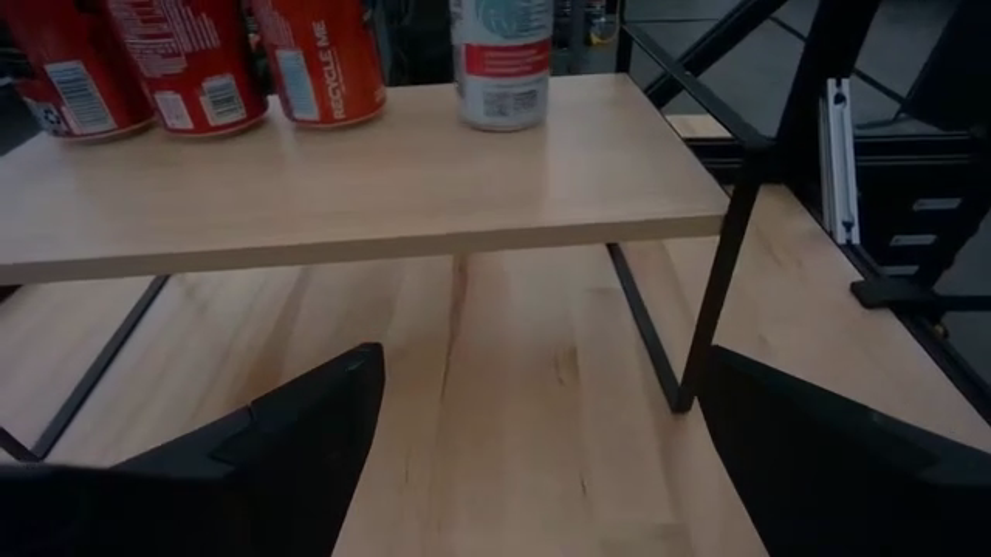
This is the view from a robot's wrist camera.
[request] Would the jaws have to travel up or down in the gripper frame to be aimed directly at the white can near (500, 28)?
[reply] In gripper coordinates, the vertical direction toward the white can near (500, 28) is up.
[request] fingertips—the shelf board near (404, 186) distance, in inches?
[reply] The fingertips are 6.7 inches from the shelf board near (404, 186).
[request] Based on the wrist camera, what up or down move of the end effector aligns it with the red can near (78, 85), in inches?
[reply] Nudge it 2.5 inches up.
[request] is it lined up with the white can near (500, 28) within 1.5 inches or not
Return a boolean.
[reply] false
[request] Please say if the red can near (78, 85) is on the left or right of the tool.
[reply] Left, no doubt.
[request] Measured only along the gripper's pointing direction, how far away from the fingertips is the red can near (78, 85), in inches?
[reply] Approx. 8.1 inches.
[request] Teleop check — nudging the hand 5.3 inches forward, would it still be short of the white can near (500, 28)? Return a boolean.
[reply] true
